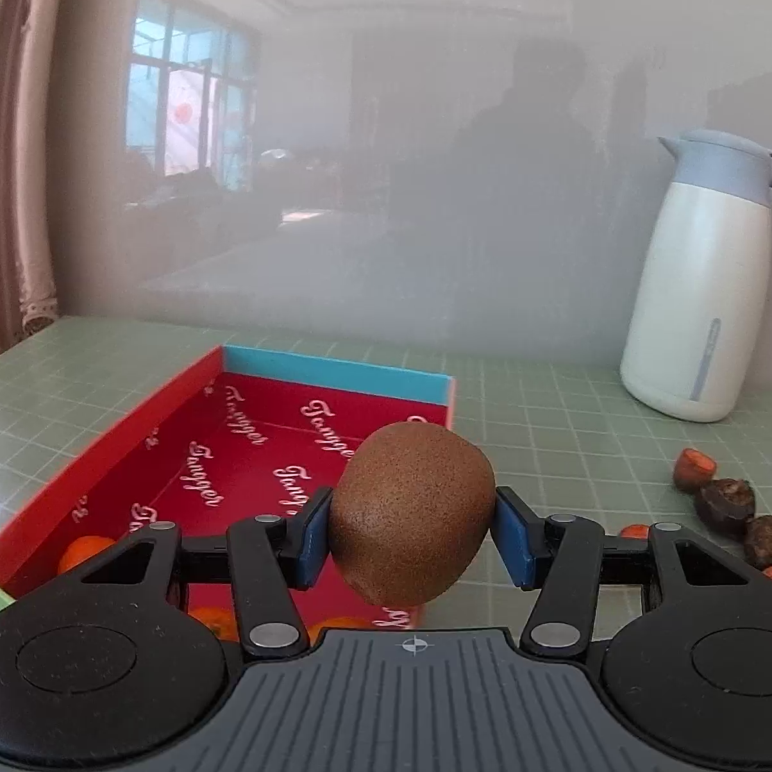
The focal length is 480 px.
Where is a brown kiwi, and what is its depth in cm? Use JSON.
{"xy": [413, 498], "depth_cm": 11.7}
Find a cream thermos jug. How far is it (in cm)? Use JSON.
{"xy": [702, 292], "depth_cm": 34.6}
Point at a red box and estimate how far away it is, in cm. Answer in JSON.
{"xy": [239, 437], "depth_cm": 31.2}
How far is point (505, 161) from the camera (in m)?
0.44
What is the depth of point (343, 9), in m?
0.39
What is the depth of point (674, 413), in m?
0.39
